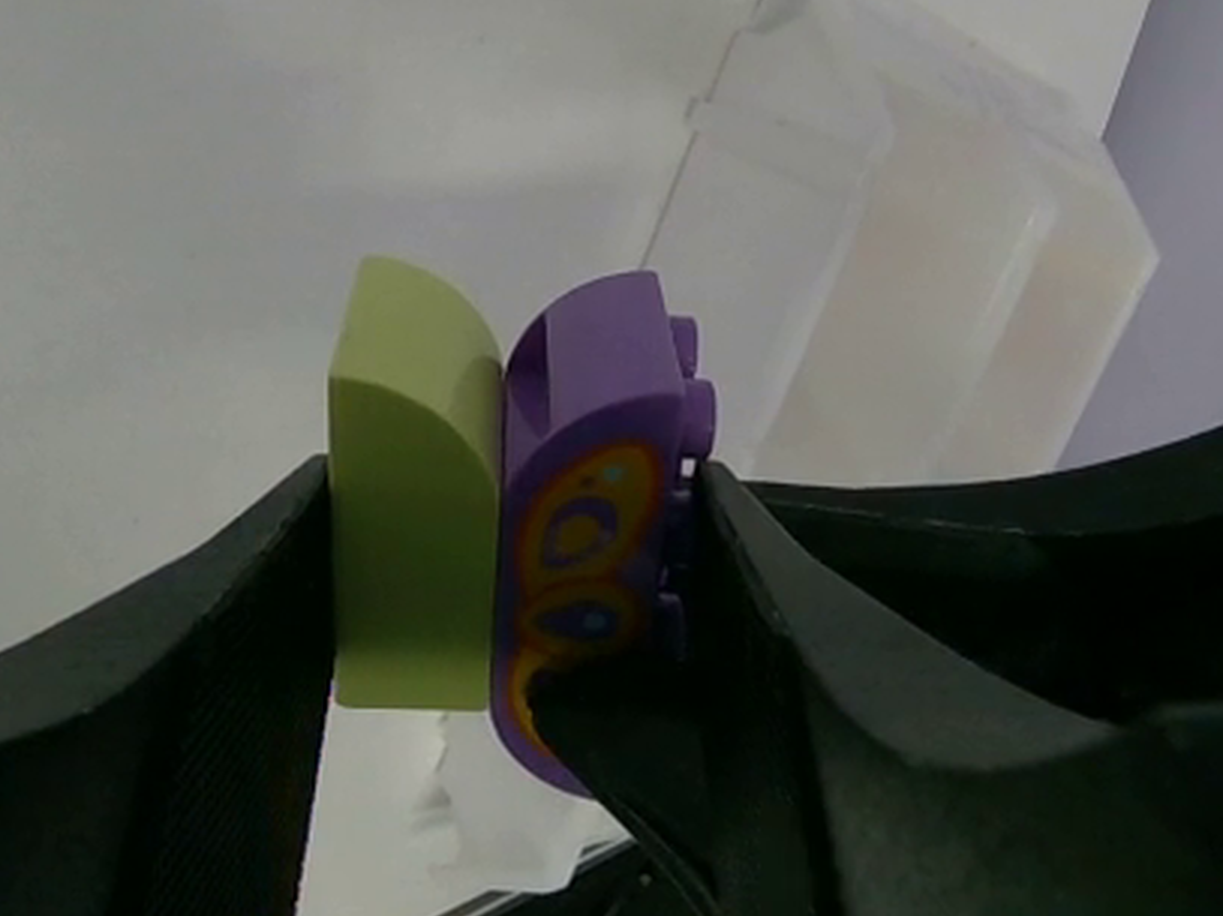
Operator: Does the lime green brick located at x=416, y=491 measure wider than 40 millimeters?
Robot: Nope
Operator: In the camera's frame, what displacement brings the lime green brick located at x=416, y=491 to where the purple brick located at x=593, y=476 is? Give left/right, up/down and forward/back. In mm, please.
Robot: Right: 20 millimeters, up: 2 millimeters, back: 1 millimeter
